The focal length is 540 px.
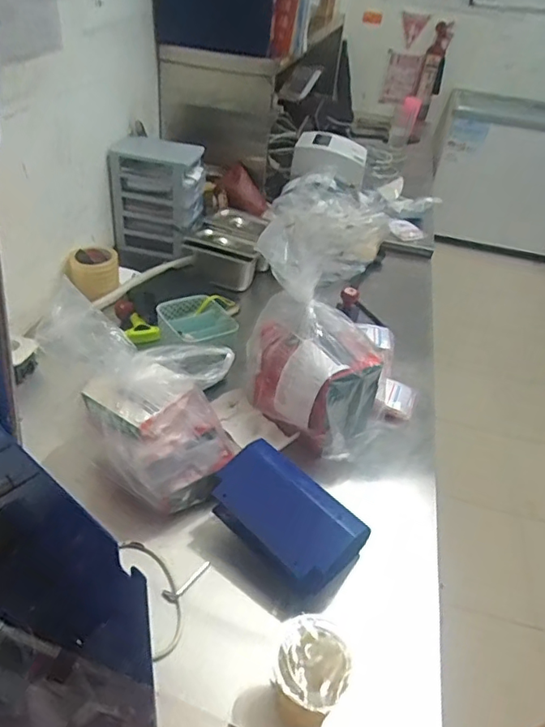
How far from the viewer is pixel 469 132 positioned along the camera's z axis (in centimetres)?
256.4

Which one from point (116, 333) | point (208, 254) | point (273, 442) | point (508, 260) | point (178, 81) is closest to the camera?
point (116, 333)

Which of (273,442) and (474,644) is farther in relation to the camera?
(474,644)

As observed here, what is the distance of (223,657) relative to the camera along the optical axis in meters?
0.950

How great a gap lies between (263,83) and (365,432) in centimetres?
86.8

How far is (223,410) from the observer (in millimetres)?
901

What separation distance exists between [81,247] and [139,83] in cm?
43.4

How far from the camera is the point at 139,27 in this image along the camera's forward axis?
116.7 centimetres

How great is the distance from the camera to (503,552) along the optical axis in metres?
1.779

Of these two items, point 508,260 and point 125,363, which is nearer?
point 125,363

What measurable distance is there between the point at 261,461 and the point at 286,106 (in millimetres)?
1853

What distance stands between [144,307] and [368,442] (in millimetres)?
506

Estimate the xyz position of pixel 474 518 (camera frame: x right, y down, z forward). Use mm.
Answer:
(666, 513, 1777)

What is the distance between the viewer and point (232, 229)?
1259 millimetres

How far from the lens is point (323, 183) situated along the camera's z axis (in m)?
1.435

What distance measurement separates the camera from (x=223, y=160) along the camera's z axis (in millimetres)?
1517

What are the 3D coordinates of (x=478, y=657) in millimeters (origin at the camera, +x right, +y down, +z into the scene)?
(530, 758, 1386)

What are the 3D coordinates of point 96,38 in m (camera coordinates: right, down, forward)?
(-0.339, -0.627, 1.038)

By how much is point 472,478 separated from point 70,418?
150.8 centimetres

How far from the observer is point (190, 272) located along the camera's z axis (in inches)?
48.17

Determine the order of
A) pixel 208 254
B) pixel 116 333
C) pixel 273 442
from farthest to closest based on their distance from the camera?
pixel 208 254, pixel 273 442, pixel 116 333

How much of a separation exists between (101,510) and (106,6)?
945 mm

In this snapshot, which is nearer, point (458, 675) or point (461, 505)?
point (458, 675)
